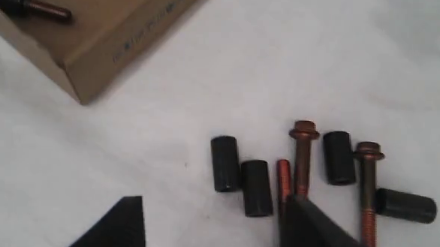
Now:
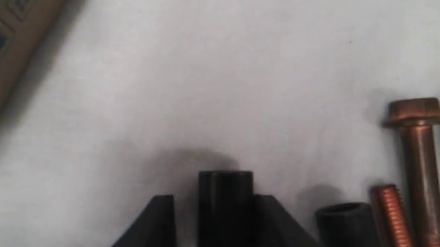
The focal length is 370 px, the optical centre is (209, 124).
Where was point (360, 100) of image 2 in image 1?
[282, 121]
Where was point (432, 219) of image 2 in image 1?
[301, 180]
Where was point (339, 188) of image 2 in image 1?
[260, 158]
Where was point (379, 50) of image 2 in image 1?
[299, 102]
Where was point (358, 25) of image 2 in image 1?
[291, 87]
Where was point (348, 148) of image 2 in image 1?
[270, 141]
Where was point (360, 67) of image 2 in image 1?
[287, 106]
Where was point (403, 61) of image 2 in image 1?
[310, 110]
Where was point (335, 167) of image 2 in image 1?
[261, 148]
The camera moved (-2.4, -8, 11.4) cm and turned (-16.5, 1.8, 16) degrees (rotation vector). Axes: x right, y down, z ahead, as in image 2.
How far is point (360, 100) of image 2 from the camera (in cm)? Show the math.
Match in image 1: (282, 121)
Lens distortion: small
Without the rotation = (282, 121) rotated by (16.5, -1.8, -16) degrees = (254, -7)
Disparity in y = -7 - 100 = -107 px
Pixels from centre = -7 - 124 = -131 px
Depth = (focal length * move down - pixels from centre * move ahead) / disparity = (370 * (-8) - (-131) * 11.4) / (-107) = (-2960 - (-1493.4)) / (-107) = -1466.6 / (-107) = 13.7 cm
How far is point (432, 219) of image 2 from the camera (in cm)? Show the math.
Match in image 1: (301, 180)
Lens distortion: small
Without the rotation = (301, 180) rotated by (16.5, -1.8, -16) degrees = (286, 48)
Disparity in y = 48 - 219 = -171 px
Pixels from centre = 48 - 124 = -76 px
Depth = (focal length * move down - pixels from centre * move ahead) / disparity = (370 * (-8) - (-76) * 11.4) / (-171) = (-2960 - (-866.4)) / (-171) = -2093.6 / (-171) = 12.2 cm
